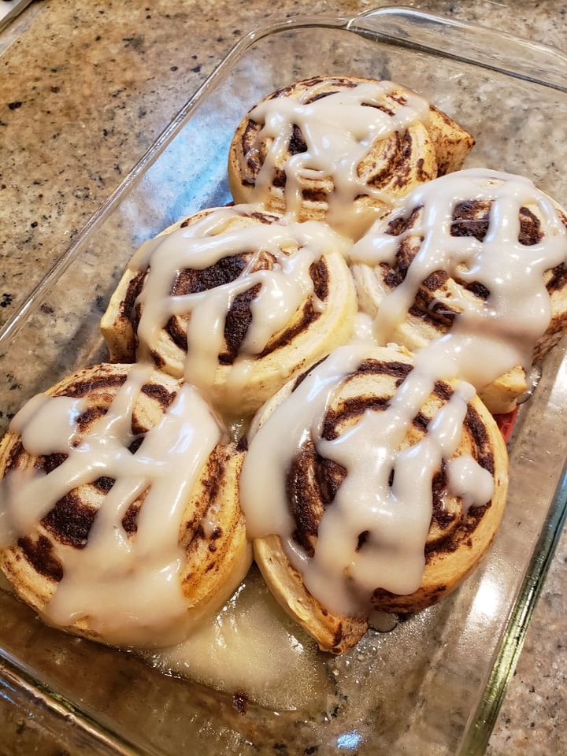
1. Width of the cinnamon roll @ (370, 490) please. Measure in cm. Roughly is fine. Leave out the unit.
10
